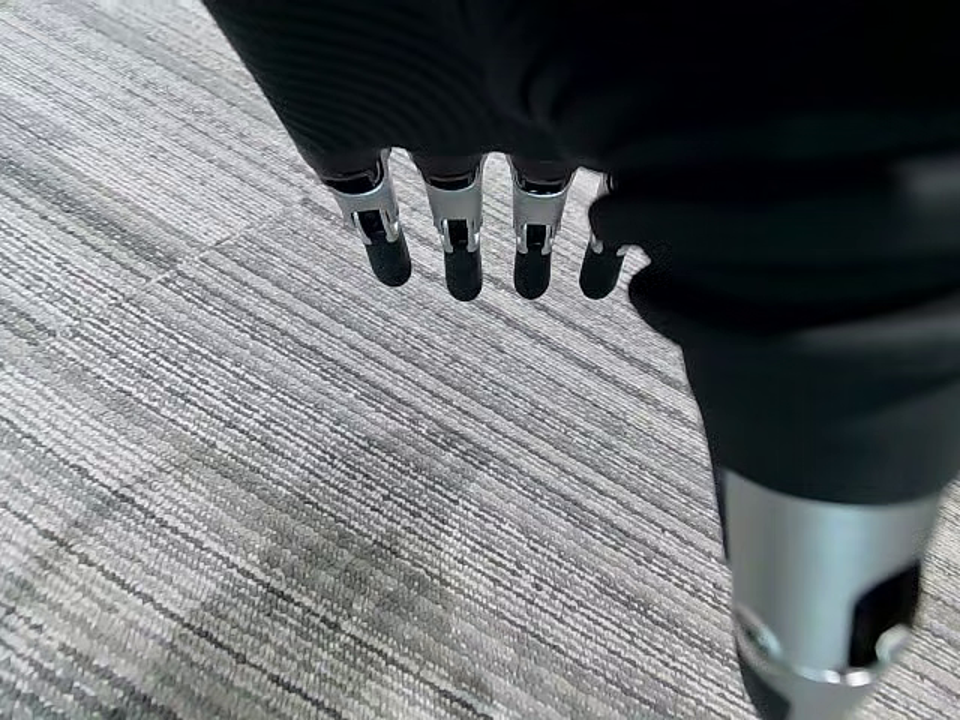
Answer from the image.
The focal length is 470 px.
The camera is 0.238 metres above the floor.
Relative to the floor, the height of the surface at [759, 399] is 0.206 metres.
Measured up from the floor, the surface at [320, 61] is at 0.208 metres.
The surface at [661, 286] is 0.208 metres above the floor.
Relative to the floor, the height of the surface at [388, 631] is 0.000 metres.
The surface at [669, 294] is 0.209 metres above the floor.
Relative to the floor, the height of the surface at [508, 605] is 0.000 metres.
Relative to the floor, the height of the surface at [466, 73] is 0.215 metres.
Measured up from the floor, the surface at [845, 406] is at 0.211 metres.
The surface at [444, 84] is 0.212 metres above the floor.
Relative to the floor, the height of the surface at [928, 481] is 0.207 metres.
